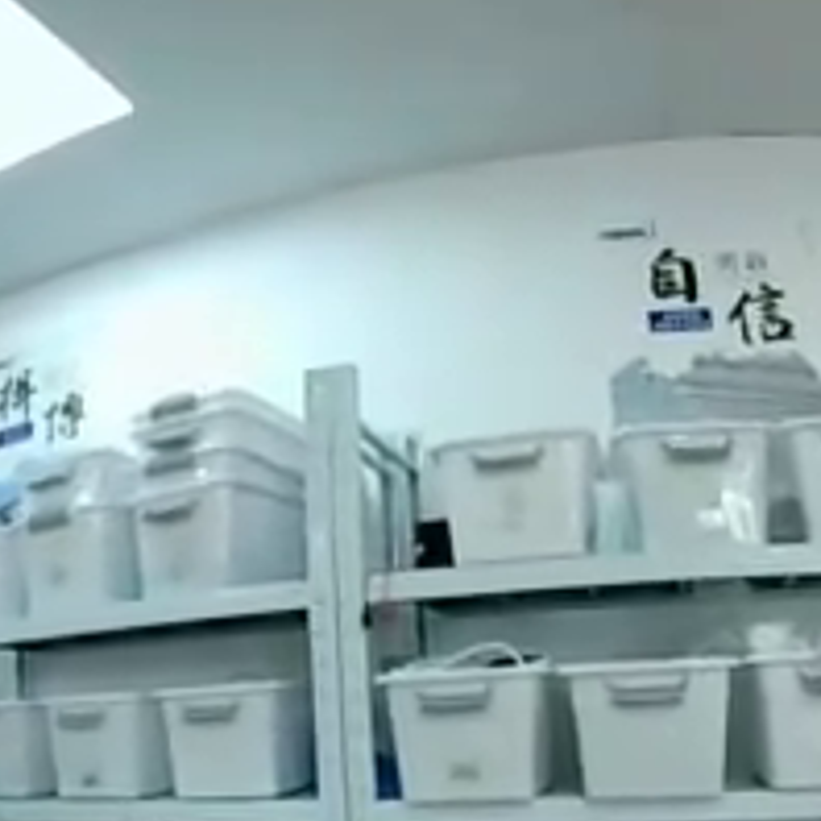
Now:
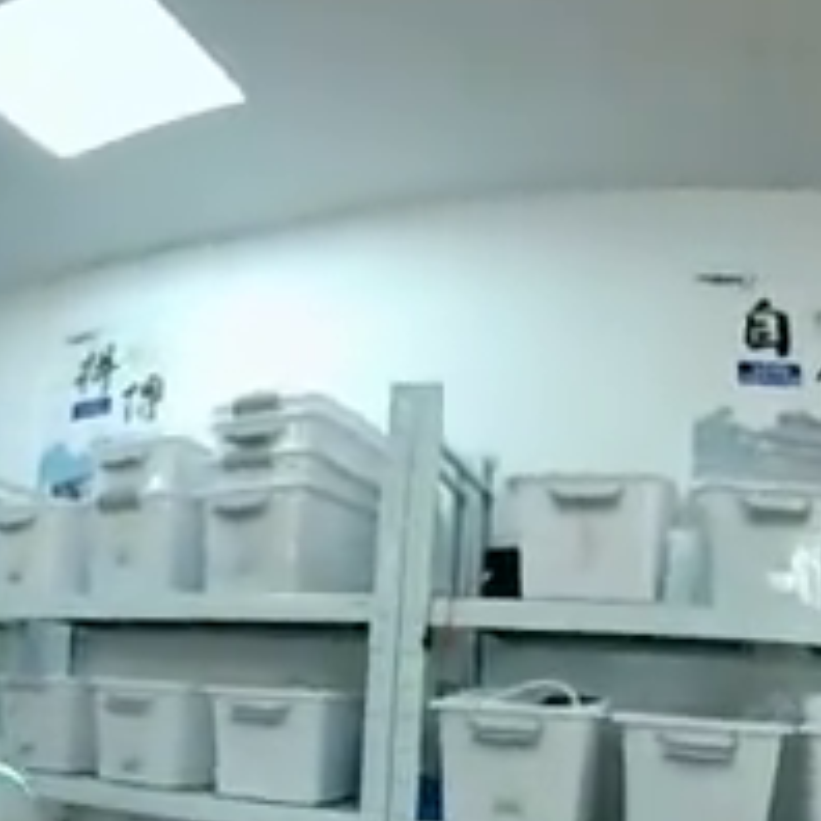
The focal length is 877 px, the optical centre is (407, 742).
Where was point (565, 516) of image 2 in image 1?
[488, 479]
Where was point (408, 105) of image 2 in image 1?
[295, 98]
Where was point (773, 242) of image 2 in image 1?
[671, 192]
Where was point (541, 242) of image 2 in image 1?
[440, 218]
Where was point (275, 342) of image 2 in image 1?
[190, 348]
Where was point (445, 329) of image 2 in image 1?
[355, 315]
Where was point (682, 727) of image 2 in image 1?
[628, 672]
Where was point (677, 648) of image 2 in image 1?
[616, 597]
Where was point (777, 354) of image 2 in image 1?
[686, 300]
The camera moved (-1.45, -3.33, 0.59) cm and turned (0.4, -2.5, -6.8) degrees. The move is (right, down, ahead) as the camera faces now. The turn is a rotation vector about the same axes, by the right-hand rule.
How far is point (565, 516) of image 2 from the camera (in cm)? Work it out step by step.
Match in image 1: (488, 479)
Lens distortion: too large to triangulate
Depth by eye ≈ 149.5 cm
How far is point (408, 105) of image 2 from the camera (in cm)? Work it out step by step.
Match in image 1: (295, 98)
Lens distortion: too large to triangulate
Depth by eye ≈ 172.3 cm
